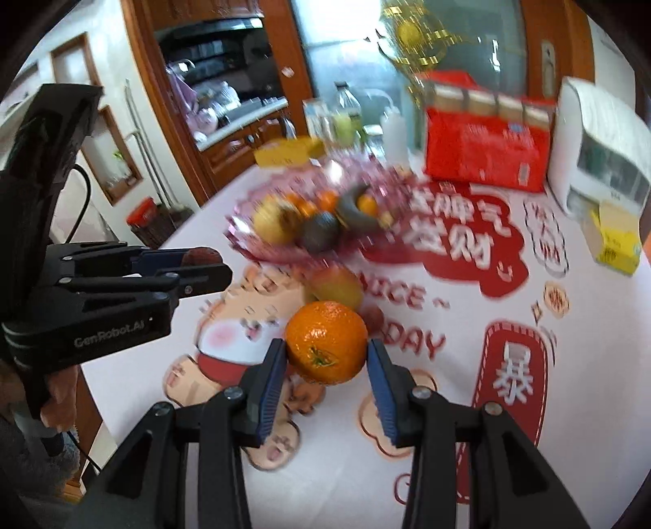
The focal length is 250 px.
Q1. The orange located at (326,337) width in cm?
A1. about 3.9 cm

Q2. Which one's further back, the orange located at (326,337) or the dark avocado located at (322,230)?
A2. the dark avocado

